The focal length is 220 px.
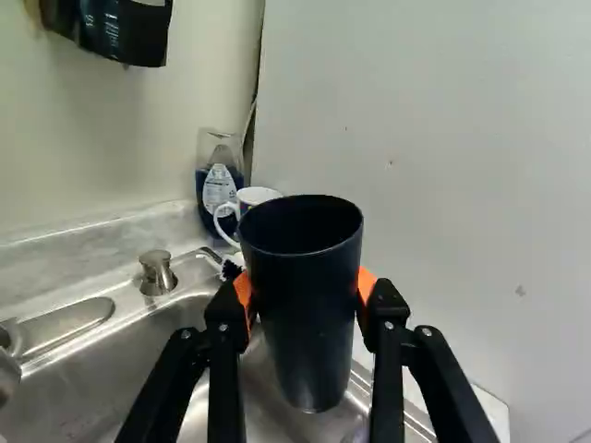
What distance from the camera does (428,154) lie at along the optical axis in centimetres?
28.1

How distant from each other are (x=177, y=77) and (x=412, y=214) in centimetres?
42.9

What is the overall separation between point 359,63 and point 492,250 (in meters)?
0.30

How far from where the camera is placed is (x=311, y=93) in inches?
13.89

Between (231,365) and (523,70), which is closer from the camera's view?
(231,365)

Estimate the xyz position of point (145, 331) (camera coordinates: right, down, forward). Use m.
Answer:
(-0.237, 0.152, 0.325)

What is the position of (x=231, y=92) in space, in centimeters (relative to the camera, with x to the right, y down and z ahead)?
(-14.5, -27.3, 43.6)

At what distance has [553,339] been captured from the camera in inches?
9.92

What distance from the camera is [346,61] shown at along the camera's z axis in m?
0.31

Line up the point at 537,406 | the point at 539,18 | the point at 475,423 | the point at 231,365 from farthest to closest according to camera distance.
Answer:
the point at 537,406, the point at 539,18, the point at 231,365, the point at 475,423

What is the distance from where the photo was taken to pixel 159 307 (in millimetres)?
338

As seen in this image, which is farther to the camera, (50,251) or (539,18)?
(50,251)

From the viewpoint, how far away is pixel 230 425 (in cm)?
8.0

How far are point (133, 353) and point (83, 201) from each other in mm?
243

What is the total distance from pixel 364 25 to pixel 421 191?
0.23 metres

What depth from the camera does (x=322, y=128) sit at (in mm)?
358

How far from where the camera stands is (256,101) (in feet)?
1.50

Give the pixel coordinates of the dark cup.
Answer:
(307, 324)
